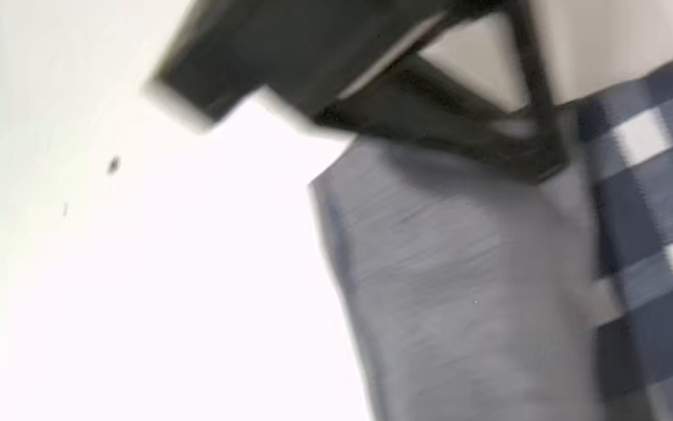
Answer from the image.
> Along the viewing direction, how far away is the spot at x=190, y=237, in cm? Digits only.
23.3
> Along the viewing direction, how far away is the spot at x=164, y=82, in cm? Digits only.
12.5
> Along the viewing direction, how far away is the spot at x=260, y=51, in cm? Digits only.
12.0
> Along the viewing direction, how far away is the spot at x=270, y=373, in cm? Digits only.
20.8
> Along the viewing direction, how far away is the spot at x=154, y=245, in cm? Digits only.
23.6
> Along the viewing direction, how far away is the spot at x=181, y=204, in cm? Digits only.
23.9
